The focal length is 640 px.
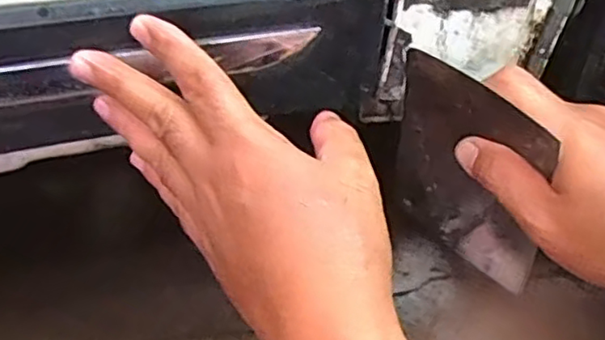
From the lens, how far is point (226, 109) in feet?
0.898

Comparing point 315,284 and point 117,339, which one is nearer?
point 315,284

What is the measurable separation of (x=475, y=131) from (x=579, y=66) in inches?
5.94

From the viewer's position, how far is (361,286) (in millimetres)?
244

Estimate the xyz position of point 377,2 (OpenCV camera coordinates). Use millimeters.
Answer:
(36, -80, 307)

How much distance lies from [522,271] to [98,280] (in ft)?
1.820

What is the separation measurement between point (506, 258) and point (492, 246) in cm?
1.0

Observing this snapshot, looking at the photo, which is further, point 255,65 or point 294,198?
point 255,65

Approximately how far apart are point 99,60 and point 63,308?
1.778 ft

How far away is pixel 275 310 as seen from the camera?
251mm

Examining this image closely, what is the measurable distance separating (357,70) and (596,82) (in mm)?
189

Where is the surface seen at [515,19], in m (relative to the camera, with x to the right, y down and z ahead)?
(0.109, -0.077, 0.326)

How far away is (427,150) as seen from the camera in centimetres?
36.9

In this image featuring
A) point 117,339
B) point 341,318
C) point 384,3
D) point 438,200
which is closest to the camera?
point 341,318

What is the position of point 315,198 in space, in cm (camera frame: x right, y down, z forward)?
(0.5, 1.2, 25.9)

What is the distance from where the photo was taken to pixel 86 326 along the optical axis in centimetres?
75.3

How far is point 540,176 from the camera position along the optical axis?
302mm

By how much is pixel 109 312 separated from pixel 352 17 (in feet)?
1.870

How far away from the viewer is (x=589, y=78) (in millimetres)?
429

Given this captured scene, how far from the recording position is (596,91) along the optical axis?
430 millimetres

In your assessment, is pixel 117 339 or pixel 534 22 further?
pixel 117 339

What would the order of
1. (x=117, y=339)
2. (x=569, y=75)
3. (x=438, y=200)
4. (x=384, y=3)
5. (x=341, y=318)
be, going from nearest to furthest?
(x=341, y=318), (x=384, y=3), (x=438, y=200), (x=569, y=75), (x=117, y=339)

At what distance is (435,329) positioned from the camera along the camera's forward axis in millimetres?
729
